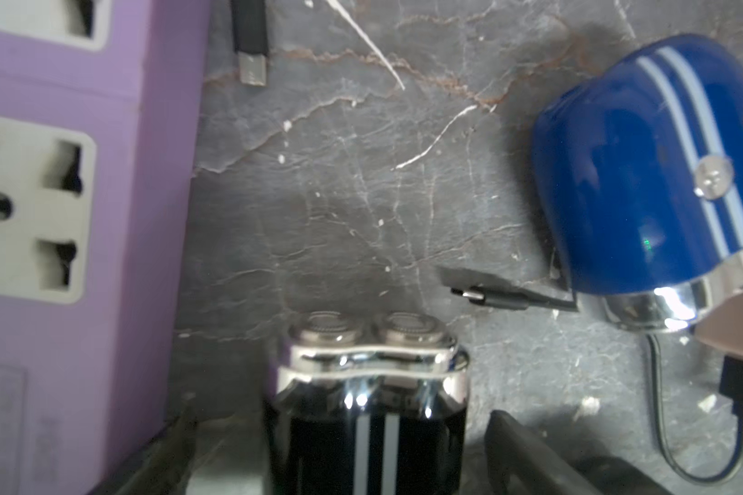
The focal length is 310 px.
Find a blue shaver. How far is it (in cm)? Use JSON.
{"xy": [652, 181], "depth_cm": 7.6}
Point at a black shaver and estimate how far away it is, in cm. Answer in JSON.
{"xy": [363, 440], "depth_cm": 7.1}
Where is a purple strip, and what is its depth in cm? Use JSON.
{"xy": [46, 238], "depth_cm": 6.4}
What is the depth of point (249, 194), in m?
0.096
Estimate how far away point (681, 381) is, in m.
0.117
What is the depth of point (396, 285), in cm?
10.3
